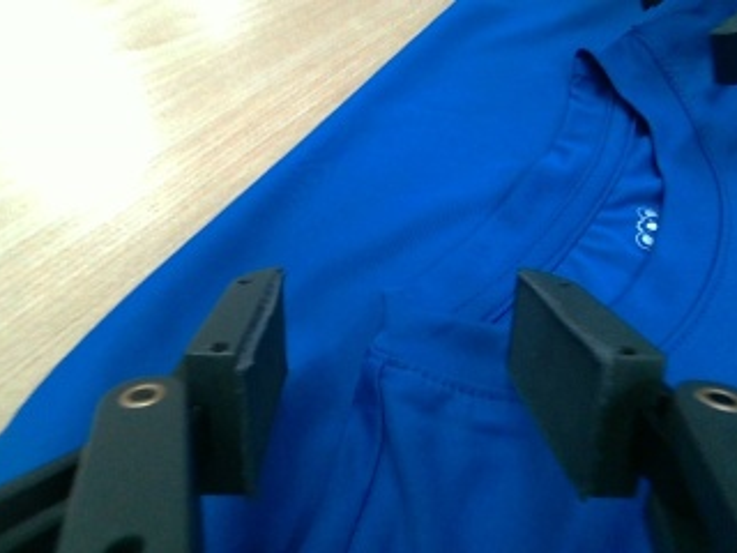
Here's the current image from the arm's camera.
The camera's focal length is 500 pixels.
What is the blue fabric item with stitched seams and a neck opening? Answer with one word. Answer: Shirt
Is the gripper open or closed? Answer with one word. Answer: Open
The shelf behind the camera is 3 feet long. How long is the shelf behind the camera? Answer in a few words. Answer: 3 feet long
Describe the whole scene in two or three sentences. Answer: A blue garment lies on a light wood-grain surface, with a small white logo visible inside its neck opening. Two dark gripper fingers reach into view over the fabric. Bright light glares off the surface in the upper left.
In the actual world, the spot at pixel x=659, y=489 is how far from the small white logo seen at x=643, y=226? I need it in meters. No need to be exact. Return JSON. Answer: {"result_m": 0.10}
